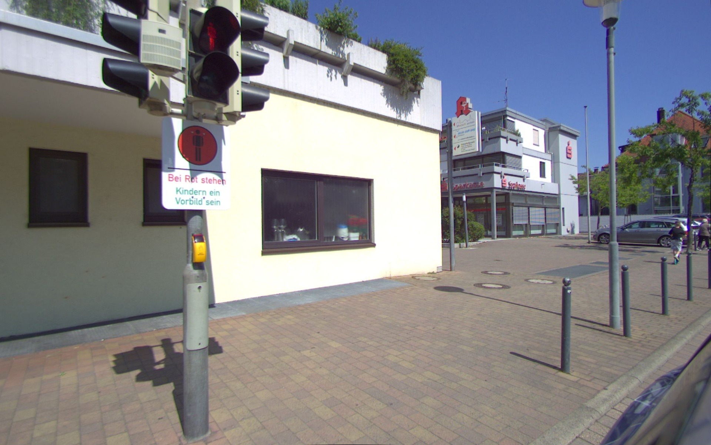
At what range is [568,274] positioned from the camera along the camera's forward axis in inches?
381

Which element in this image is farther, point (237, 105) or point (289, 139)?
point (289, 139)

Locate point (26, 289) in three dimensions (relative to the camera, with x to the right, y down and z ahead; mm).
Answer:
(-4178, 874, 4729)

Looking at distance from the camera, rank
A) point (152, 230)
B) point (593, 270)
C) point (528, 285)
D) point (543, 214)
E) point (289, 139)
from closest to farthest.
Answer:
point (152, 230), point (289, 139), point (528, 285), point (593, 270), point (543, 214)

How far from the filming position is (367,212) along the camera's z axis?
8.90 metres

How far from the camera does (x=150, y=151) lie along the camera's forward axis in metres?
5.71

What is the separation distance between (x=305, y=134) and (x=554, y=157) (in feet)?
104

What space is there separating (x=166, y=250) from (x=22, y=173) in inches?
78.8

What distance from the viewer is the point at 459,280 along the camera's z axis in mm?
8641

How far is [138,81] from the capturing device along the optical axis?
2.28m

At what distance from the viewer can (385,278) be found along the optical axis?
28.6 ft

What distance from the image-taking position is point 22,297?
4.70m

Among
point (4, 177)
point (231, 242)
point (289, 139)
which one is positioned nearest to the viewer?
point (4, 177)

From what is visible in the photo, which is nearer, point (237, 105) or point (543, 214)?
point (237, 105)

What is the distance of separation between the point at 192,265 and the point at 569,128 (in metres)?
35.7

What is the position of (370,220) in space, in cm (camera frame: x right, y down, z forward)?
(47, 6, 876)

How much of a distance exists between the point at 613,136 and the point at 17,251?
809cm

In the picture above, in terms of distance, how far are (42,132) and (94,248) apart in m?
1.61

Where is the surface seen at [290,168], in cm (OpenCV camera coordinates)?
(-119, -94, 733)

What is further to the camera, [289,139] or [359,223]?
[359,223]

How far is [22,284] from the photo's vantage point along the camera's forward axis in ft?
15.4

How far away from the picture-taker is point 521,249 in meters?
18.0

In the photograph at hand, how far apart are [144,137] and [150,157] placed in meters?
0.29
